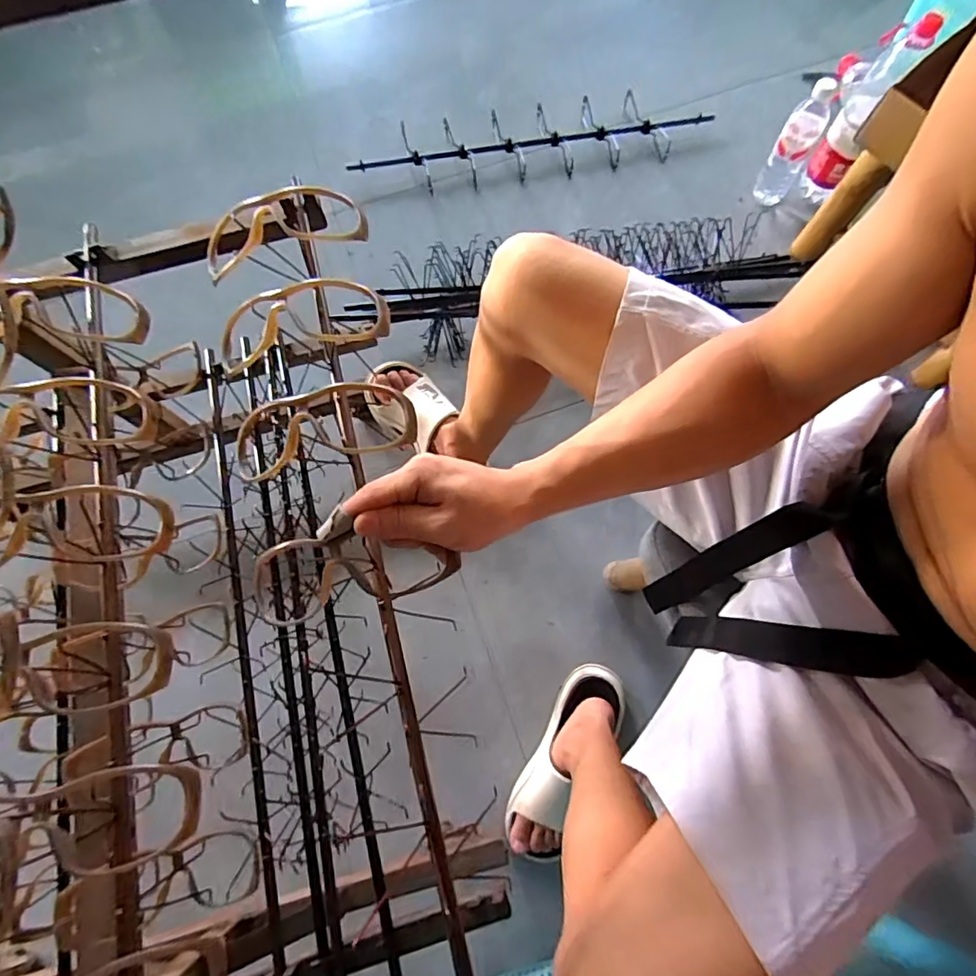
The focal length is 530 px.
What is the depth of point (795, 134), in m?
0.86
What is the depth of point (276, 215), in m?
0.42
